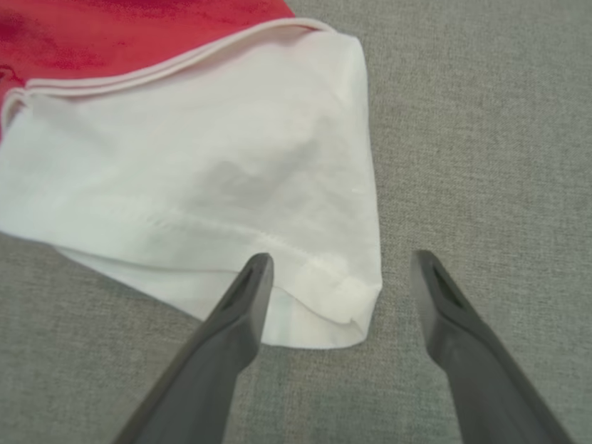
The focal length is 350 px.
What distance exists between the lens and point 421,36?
0.18m

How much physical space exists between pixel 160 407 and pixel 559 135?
0.19 m

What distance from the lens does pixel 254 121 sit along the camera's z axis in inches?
4.44

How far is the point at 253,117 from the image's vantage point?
0.11 metres

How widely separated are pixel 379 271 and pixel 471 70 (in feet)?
0.38

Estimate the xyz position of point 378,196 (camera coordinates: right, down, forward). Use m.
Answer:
(0.035, -0.011, 0.146)

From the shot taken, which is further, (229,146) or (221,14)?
(221,14)

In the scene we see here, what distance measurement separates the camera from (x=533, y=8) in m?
0.19

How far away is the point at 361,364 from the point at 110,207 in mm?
99

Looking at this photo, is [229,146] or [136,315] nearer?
[229,146]

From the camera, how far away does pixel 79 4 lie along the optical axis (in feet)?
0.47

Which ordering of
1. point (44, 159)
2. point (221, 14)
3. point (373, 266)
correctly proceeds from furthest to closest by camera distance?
point (221, 14) → point (373, 266) → point (44, 159)

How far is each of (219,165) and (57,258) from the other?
86 mm

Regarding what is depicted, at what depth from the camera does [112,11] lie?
0.477ft

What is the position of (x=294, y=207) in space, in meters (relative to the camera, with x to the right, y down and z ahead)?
(0.000, -0.005, 0.124)

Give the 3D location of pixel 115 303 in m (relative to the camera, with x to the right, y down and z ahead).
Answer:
(-0.069, 0.032, 0.139)

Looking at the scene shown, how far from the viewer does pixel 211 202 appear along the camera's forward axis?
0.360 ft

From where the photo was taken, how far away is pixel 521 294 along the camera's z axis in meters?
0.13

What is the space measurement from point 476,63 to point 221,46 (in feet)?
0.41

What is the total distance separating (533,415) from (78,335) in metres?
0.15

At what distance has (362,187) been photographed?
0.12m

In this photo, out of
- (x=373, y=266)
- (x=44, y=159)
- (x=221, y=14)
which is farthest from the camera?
(x=221, y=14)

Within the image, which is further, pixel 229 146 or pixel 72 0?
pixel 72 0
